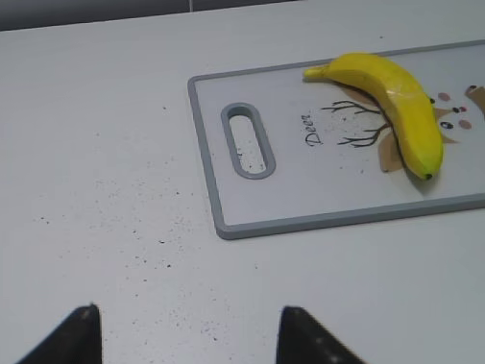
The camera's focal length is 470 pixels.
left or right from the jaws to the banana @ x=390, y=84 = right
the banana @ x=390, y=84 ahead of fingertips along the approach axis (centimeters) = 37.4
